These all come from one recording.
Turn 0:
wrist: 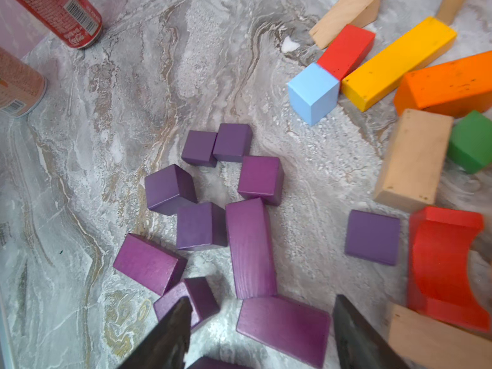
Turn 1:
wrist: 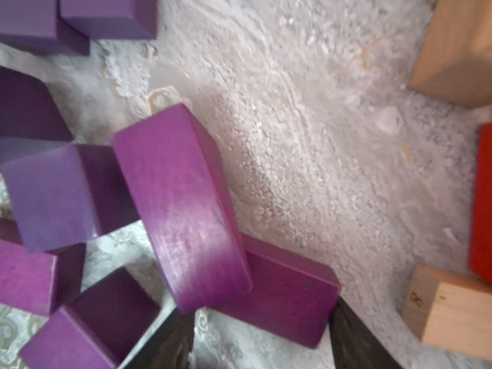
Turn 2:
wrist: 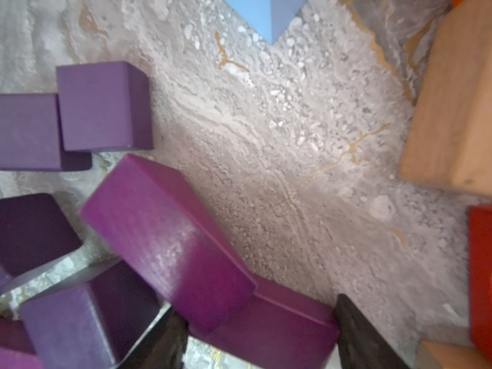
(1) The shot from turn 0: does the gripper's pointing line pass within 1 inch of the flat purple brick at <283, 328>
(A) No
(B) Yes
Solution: (A)
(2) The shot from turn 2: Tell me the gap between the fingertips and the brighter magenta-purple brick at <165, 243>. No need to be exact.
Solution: 2 inches
